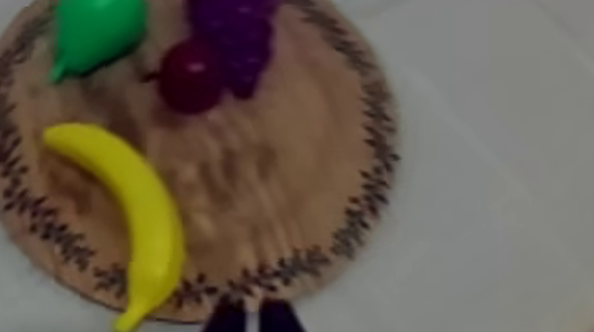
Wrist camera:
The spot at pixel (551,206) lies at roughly 19 inches from the camera.
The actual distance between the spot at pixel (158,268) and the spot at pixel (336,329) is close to 5 inches.
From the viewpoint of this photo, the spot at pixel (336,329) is 15 inches away.
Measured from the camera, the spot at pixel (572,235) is 19 inches away.
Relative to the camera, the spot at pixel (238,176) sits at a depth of 17 inches.
